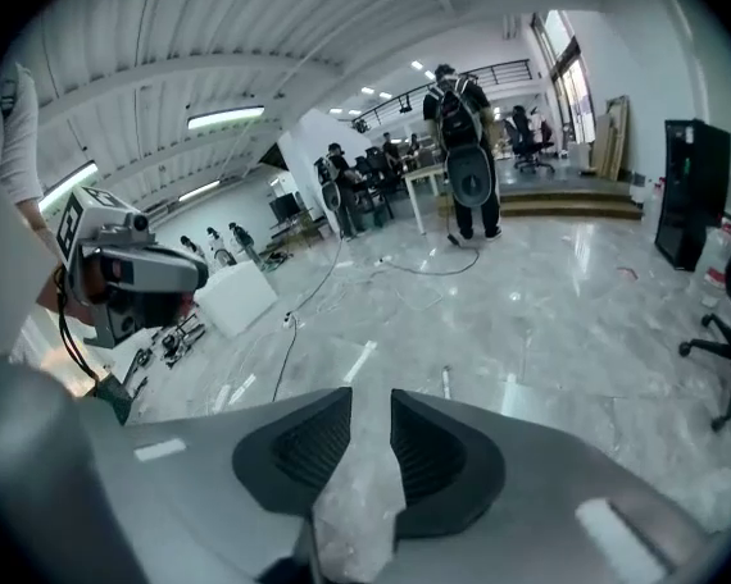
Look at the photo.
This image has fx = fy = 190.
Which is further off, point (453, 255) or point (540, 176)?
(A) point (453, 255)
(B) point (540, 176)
(B) point (540, 176)
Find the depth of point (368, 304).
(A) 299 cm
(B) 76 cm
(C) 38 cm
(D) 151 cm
(D) 151 cm
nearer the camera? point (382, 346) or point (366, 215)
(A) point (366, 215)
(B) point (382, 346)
(B) point (382, 346)
